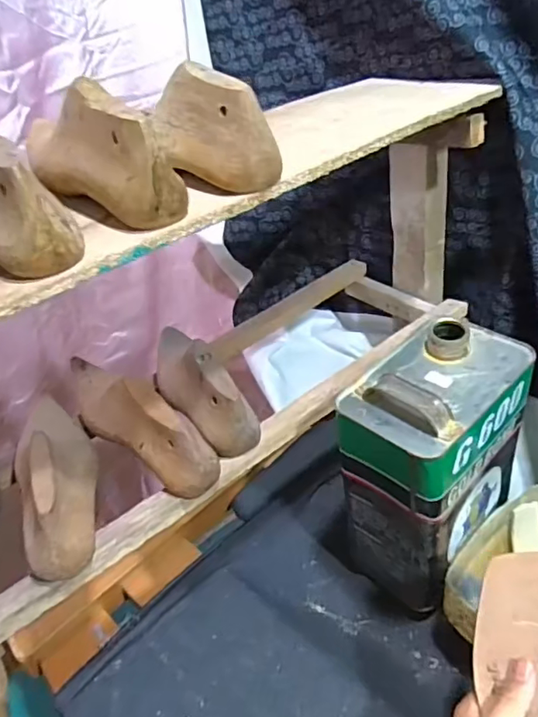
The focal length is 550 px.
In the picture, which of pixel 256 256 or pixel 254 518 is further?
pixel 256 256

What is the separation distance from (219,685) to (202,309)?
0.66 metres

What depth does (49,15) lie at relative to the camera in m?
0.78

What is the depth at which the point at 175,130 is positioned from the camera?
1.453 ft

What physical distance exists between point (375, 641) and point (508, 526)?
0.18 meters

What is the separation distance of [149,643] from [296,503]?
0.22 m

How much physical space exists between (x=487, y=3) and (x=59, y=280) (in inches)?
22.20

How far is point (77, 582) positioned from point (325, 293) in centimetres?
48.9

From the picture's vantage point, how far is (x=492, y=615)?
1.274 feet

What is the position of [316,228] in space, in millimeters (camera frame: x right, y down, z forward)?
(73, -198, 844)

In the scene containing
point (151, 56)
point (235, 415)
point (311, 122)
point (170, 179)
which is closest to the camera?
point (170, 179)

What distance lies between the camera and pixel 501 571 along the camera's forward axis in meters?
0.41

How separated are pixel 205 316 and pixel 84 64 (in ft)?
1.47

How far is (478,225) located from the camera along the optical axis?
0.69 m

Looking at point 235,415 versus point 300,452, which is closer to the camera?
point 235,415

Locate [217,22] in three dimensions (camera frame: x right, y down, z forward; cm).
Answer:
(-7.7, -50.2, 82.3)

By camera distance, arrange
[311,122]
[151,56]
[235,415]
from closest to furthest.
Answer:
[235,415], [311,122], [151,56]

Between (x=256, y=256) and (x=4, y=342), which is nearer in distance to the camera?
(x=4, y=342)

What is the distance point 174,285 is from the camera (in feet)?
3.32

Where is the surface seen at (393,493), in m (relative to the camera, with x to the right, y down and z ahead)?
(0.108, 0.117, 0.479)

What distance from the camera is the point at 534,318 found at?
65.5 cm

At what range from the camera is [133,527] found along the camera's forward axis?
1.553 feet

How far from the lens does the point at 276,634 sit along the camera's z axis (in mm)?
564
